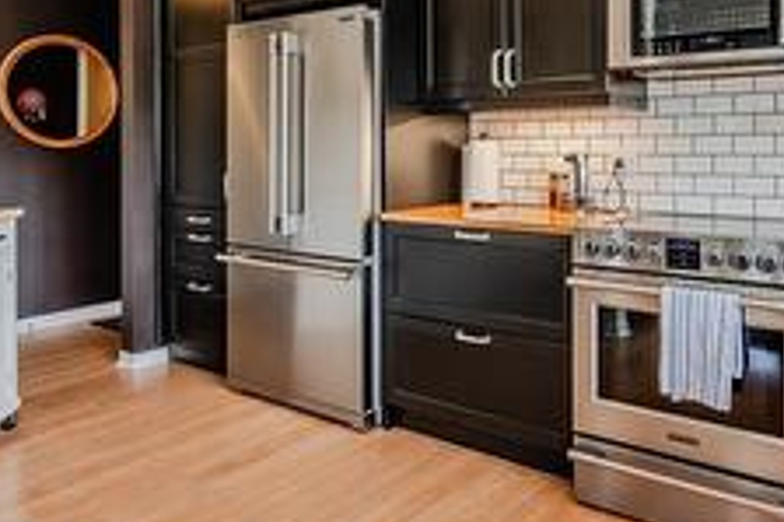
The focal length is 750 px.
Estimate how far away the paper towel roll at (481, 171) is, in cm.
333.2
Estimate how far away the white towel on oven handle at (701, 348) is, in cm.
227.5
